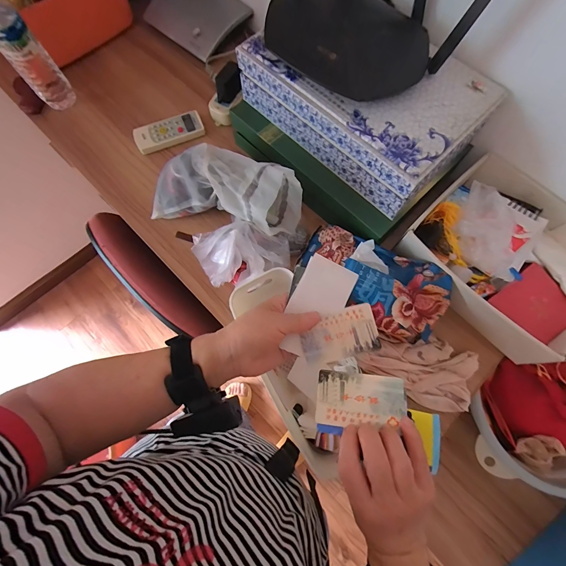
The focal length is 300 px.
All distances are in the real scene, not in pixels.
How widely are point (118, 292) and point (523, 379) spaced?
1.456 meters

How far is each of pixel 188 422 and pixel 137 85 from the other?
2.244 feet

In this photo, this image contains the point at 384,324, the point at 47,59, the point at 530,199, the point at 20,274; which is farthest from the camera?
the point at 20,274

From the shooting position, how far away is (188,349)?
0.308m

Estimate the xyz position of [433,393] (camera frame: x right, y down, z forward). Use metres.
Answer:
(0.221, 0.163, 0.448)

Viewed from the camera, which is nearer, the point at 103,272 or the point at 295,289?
the point at 295,289

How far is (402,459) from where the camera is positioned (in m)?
0.249

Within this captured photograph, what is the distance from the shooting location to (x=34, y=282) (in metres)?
1.256

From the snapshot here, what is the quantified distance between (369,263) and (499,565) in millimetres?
628

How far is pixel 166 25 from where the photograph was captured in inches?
27.89

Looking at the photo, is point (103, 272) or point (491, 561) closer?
point (491, 561)

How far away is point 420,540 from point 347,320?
0.696ft

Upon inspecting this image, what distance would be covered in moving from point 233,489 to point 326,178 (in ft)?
1.464

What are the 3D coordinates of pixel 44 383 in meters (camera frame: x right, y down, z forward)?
(-0.227, 0.096, 0.290)

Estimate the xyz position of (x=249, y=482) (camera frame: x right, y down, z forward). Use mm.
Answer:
(-35, 206, 314)

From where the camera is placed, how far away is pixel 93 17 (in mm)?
635

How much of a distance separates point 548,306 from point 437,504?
46.7cm

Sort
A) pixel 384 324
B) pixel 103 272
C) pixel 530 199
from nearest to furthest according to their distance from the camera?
pixel 384 324, pixel 530 199, pixel 103 272

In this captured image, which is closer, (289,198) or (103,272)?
(289,198)

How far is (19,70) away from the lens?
0.565 metres

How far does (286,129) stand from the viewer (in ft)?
1.671

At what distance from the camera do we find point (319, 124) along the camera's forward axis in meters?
0.438

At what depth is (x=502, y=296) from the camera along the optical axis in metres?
0.449
